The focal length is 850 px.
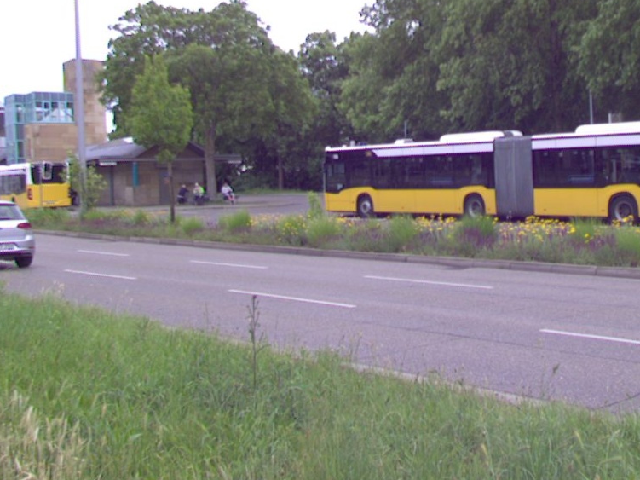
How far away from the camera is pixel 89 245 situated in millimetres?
29027

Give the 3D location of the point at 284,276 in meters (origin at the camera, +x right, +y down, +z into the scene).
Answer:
(-0.65, 0.67, 16.33)

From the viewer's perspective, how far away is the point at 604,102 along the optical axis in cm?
3146

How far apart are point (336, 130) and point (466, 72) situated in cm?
4244

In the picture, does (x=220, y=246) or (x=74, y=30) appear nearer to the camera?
(x=220, y=246)

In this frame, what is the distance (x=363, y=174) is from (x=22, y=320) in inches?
1054

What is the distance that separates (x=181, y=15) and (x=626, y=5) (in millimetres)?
33393

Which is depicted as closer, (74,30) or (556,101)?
(556,101)

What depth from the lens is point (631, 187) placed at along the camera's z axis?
24342mm

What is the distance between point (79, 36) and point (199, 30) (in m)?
18.7

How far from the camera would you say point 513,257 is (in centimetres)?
1702

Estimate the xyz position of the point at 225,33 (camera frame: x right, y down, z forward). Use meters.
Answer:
(-5.57, -11.98, 50.97)

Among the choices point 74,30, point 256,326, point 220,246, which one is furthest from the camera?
point 74,30

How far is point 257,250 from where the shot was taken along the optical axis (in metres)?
23.4

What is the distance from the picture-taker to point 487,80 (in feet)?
105

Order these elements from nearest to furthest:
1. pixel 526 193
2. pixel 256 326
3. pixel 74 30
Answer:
pixel 256 326 < pixel 526 193 < pixel 74 30

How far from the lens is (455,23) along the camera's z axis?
33582 millimetres

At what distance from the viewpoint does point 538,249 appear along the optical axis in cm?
1701

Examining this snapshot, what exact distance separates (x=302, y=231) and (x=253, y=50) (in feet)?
104

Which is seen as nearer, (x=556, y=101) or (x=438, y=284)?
(x=438, y=284)

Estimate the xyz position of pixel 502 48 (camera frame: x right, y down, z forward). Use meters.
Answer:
(6.98, -7.11, 31.64)

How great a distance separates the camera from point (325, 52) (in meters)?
75.1

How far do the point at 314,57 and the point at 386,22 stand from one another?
114ft
